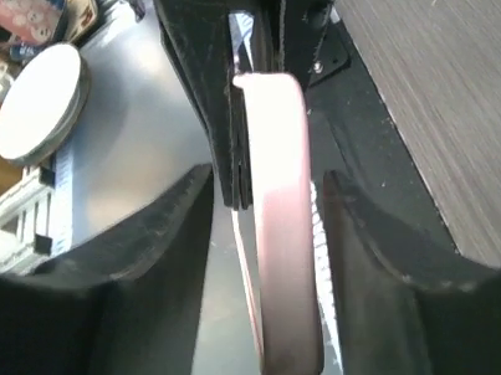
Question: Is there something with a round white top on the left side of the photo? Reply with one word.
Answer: Yes

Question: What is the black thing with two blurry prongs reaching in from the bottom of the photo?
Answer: A gripper

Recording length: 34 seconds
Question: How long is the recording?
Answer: The recording is 34 seconds long.

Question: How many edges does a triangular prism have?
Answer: Nine edges

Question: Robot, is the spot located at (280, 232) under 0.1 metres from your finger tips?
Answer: Yes

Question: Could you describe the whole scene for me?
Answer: A long, smooth pink object stands out in the middle, between the dark, blurry fingers of a gripper and in front of a black structure. Behind it is a shiny grey surface, with a round white-topped item, a white slatted item and some clutter on the left. A grey surface with a streaky grain fills the upper right.

